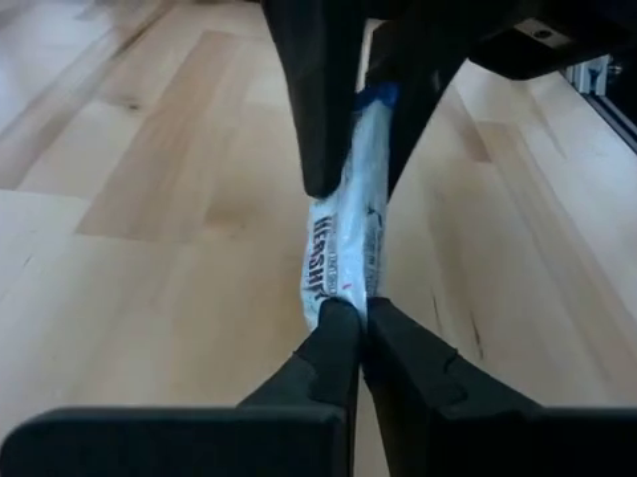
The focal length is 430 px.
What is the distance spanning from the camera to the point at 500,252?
0.171 meters

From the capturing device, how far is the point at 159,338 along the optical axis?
126mm

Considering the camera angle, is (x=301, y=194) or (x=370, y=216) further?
(x=301, y=194)

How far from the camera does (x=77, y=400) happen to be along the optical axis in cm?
11.0

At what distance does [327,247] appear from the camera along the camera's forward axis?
11.4 cm

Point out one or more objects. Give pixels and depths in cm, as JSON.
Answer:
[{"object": "bar", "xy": [340, 227], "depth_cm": 11.3}]

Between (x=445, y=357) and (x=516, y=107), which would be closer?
(x=445, y=357)

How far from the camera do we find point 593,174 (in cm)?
22.6

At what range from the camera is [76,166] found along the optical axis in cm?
18.0

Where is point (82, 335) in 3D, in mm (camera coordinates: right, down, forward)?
(-68, 28, 123)

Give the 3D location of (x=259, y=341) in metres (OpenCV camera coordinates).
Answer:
(-0.018, 0.031, 0.129)

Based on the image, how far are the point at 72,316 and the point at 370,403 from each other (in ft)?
0.299

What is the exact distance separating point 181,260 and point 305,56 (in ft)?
0.259

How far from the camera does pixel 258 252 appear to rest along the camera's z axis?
15.6 cm

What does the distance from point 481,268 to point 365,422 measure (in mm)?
79

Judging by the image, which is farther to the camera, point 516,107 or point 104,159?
point 516,107

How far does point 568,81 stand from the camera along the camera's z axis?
1.062ft

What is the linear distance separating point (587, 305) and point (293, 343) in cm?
10.9
